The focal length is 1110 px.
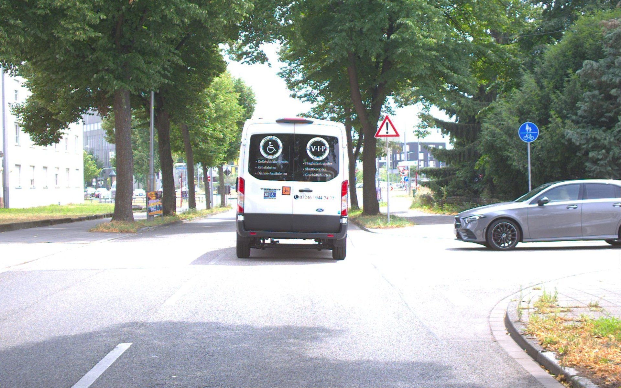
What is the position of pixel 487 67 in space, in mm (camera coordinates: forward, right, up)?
(45781, 7409, 5036)

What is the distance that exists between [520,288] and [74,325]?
20.2 feet

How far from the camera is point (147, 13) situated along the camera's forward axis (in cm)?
3695

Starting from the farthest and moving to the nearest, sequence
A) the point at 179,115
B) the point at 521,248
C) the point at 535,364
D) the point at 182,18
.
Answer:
the point at 179,115
the point at 182,18
the point at 521,248
the point at 535,364

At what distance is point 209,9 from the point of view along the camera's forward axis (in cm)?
3413

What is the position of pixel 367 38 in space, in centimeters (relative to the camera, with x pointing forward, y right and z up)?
(4067, 217, 551)

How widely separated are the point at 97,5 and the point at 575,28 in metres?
21.4

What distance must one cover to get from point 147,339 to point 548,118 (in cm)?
2826

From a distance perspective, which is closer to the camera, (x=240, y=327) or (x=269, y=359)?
(x=269, y=359)

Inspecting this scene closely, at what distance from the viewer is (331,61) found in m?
44.3

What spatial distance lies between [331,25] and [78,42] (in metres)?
13.5

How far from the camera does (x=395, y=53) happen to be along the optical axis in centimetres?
4243

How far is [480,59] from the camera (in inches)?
1734

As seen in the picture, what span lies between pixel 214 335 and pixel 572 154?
1041 inches

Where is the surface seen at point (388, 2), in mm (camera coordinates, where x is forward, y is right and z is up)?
(40082, 2885, 6728)

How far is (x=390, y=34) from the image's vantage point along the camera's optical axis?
40.4 m

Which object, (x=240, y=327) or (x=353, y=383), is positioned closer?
(x=353, y=383)

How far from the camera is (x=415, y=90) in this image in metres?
49.8

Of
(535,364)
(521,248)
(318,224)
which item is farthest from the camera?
(521,248)

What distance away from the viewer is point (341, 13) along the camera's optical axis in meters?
43.7

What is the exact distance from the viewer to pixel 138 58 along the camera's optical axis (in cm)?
3509

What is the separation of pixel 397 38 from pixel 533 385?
36.9 meters

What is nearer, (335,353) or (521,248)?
(335,353)
